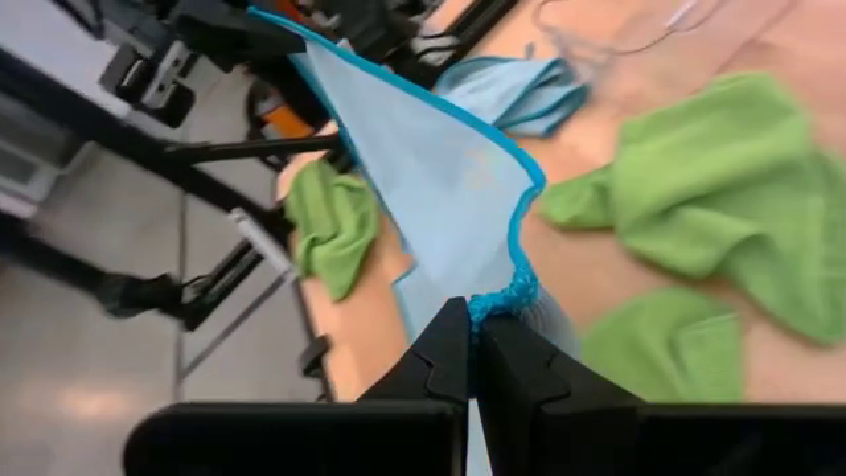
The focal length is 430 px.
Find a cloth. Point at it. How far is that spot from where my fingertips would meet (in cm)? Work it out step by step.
Where the fingertips would meet: at (467, 315), depth ≈ 10.9 cm
Cloth: at (718, 192), depth ≈ 35.0 cm
Forward = object depth - fingertip depth = 35.0 - 10.9 = 24.1 cm
Right of the fingertips ≈ 23.1 cm
Down from the fingertips ≈ -6.0 cm
Total distance = √(forward² + right² + down²) = √(24.1² + 23.1² + (-6.0)²) = 33.9 cm
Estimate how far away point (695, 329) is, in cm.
33.1
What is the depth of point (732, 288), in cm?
34.2
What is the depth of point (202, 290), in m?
0.819
